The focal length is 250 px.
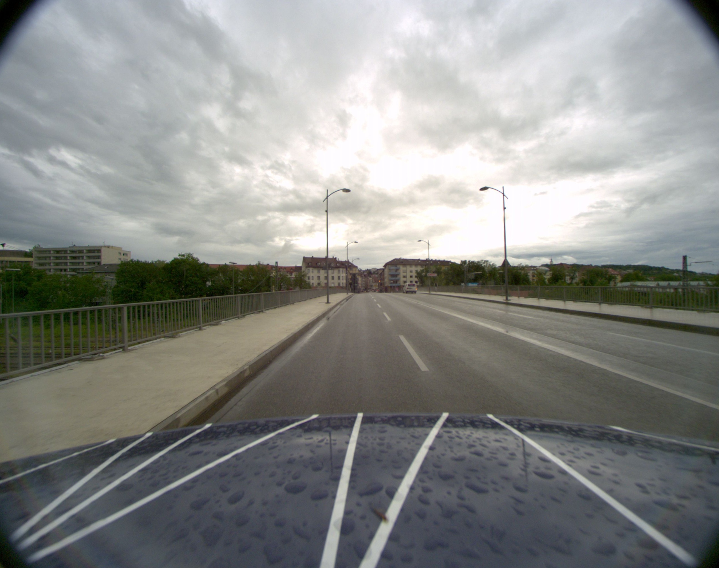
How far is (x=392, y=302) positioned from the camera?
2031cm

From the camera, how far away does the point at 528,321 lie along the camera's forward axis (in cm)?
1017

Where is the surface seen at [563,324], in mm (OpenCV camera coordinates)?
(7644, 1431, 9520)

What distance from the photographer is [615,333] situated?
308 inches

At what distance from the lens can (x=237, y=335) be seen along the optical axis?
762 cm

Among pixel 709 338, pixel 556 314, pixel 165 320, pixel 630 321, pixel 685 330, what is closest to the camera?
pixel 165 320

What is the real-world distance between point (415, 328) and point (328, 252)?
11.5 m

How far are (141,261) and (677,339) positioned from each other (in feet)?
344

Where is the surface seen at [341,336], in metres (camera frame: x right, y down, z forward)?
(-0.64, 1.61, 8.29)

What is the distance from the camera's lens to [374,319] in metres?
11.8

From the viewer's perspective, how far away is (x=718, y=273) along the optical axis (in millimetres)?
78078

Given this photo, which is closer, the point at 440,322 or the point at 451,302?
the point at 440,322

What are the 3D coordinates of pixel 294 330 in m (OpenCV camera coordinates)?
(-2.25, 1.47, 8.51)

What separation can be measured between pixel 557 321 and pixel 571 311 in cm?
359

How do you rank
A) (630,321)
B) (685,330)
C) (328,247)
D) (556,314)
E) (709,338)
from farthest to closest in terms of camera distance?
(328,247), (556,314), (630,321), (685,330), (709,338)

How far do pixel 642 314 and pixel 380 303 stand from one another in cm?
1425

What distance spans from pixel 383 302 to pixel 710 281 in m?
124

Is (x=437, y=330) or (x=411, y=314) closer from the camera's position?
(x=437, y=330)

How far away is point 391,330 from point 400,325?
1.01 m

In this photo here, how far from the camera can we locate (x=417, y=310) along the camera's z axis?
14.5 metres

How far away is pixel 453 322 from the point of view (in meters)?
10.1

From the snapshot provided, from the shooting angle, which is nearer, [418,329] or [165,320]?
[165,320]

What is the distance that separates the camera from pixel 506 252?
18811 millimetres
